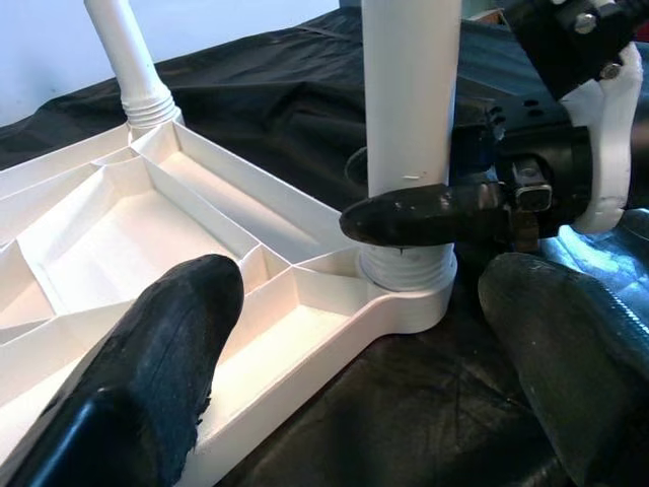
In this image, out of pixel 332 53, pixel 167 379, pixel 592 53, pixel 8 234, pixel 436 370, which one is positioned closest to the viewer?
pixel 167 379

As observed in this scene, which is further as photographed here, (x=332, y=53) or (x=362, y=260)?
(x=332, y=53)

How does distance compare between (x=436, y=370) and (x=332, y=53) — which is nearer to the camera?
(x=436, y=370)

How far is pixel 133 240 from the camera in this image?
0.298 meters

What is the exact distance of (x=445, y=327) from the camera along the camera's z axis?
23.1 centimetres

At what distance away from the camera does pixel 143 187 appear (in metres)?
0.346

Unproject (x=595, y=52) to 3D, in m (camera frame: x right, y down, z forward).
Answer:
(0.089, -0.064, 0.135)

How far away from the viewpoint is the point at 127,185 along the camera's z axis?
34.4cm

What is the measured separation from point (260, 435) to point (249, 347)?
4.3cm

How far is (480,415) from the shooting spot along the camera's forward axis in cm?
19.5

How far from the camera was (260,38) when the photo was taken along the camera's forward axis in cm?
72.0

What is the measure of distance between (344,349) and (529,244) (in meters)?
0.100

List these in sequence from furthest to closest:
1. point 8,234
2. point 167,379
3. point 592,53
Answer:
point 8,234, point 592,53, point 167,379

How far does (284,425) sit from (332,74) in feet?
1.541

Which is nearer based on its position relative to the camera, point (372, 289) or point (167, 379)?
point (167, 379)

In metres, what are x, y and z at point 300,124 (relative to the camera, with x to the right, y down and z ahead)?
(-0.030, -0.126, 0.431)

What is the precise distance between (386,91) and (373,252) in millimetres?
79

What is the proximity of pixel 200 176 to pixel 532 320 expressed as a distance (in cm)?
31.8

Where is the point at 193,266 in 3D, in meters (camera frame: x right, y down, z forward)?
(-0.029, 0.005, 0.088)

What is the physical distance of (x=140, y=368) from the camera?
5.9 cm

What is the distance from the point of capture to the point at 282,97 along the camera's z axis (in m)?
0.473

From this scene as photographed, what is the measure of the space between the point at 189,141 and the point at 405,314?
0.858 feet

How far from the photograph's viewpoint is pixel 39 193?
32.2 centimetres
